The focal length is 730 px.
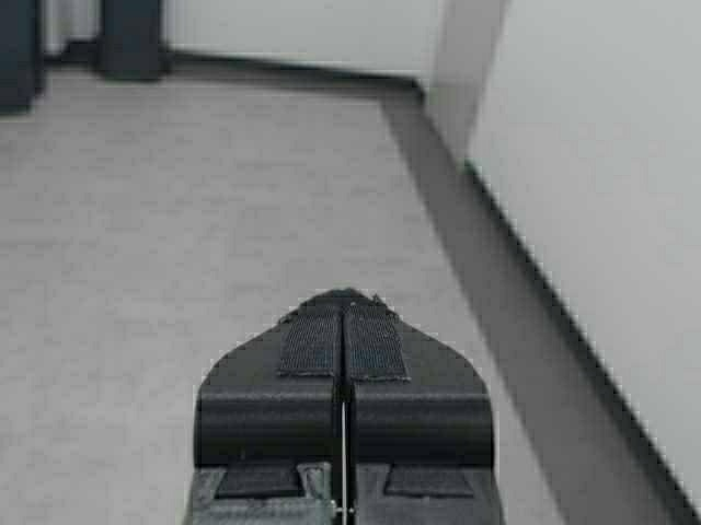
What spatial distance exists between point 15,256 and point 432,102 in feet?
5.914

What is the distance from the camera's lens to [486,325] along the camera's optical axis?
174.0cm

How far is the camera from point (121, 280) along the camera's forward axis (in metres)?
1.654

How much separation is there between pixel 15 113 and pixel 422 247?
1393 mm

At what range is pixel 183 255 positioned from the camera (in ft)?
5.851

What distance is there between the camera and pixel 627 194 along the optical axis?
152.1 cm

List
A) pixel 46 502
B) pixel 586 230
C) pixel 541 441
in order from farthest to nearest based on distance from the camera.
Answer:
pixel 586 230
pixel 541 441
pixel 46 502

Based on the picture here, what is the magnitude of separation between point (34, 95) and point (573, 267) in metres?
1.881

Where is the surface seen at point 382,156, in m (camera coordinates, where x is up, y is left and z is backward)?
(0.441, -0.107, -2.524)

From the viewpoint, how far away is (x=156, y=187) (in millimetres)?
2062

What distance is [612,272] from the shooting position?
1.554 meters

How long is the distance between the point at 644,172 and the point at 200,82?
1922 mm

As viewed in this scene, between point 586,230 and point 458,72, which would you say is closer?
point 586,230

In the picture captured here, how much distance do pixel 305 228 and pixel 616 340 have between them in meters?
0.876

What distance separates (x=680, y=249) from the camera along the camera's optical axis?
133.6 centimetres

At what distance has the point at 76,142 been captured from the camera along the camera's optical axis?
7.316 feet

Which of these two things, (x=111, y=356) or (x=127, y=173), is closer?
(x=111, y=356)

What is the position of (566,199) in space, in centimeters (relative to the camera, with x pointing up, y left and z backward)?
(20.5, -52.3, -177.3)

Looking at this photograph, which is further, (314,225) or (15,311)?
(314,225)

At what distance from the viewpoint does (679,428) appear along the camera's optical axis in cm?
130.2

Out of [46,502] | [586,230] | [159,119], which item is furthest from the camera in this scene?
[159,119]

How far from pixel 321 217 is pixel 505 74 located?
2.372 feet

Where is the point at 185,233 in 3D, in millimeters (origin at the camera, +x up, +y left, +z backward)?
(130, 428, -1876)
